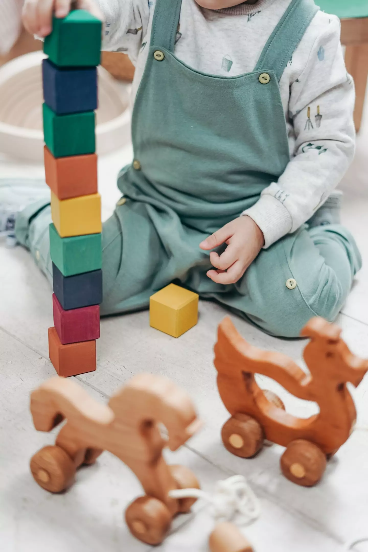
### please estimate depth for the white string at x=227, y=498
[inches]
33.5 inches

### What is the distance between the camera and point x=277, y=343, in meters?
1.102 meters

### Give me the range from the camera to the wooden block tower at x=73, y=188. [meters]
0.906 meters

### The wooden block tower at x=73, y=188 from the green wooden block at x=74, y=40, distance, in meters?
0.138 meters

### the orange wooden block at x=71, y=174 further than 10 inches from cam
yes

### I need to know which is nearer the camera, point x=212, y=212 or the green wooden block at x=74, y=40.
the green wooden block at x=74, y=40

